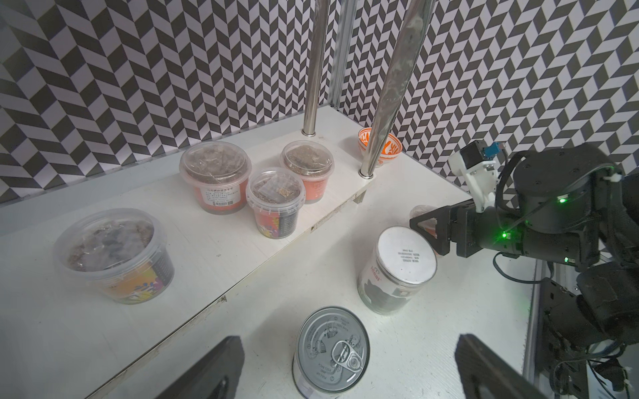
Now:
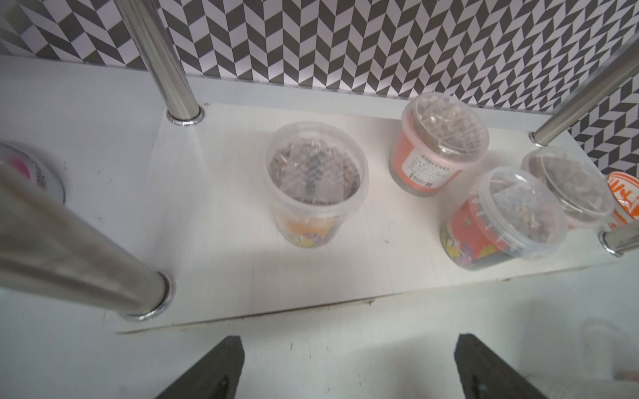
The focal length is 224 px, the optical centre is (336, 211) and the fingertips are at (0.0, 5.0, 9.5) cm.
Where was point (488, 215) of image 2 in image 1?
[257, 204]
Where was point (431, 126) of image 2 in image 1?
[201, 169]
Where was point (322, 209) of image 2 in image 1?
[129, 263]
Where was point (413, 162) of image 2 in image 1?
[207, 195]
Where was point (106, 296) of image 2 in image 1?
out of view
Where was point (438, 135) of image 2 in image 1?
[209, 172]
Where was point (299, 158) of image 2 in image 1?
[95, 243]
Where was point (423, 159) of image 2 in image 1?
[210, 191]
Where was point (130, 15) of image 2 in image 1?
out of view
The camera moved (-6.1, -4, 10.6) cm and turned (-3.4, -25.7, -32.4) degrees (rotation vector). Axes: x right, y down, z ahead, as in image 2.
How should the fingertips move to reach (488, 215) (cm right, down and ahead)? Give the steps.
Same point in image 1: (257, 204)
Lens distortion: small
With the camera's turn undone = (257, 204) rotated by (3.4, 25.7, 32.4) degrees = (374, 179)
Parallax in x = 374 - 488 = -114 px
Pixels from centre = 374 - 336 = 38 px
Depth = (focal length * move right - pixels from centre * move ahead) / parallax = (224 * (-6.1) - 38 * 10.6) / (-114) = (-1366.4 - 402.8) / (-114) = -1769.2 / (-114) = 15.5 cm
Right of the camera = (x - centre x) * depth / focal length = (488 - 336) * 15.5 / 224 = 10.5 cm
Down from the camera = (y - centre y) * depth / focal length = (215 - 211) * 15.5 / 224 = 0.3 cm
Offset = (right, down, depth) - fingertips = (10.5, 0.3, 15.5) - (0.0, 5.0, 9.5) = (10.5, -4.7, 6.0) cm
Is that point where the fingertips would close? no
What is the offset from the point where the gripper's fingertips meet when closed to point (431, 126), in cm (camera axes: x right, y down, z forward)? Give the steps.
Same point in image 1: (201, 169)
Lens distortion: small
With the camera's turn undone = (201, 169) rotated by (3.4, 25.7, 32.4) degrees = (350, 128)
Parallax in x = 350 - 431 = -81 px
Pixels from centre = 350 - 336 = 14 px
Depth = (focal length * move right - pixels from centre * move ahead) / parallax = (224 * (-6.1) - 14 * 10.6) / (-81) = (-1366.4 - 148.4) / (-81) = -1514.8 / (-81) = 18.7 cm
Right of the camera ~ 8.0 cm
Down from the camera ~ -6.7 cm
Offset = (right, down, depth) - fingertips = (8.0, -6.7, 18.7) - (0.0, 5.0, 9.5) = (8.0, -11.7, 9.2) cm
Is that point where the fingertips would close? no
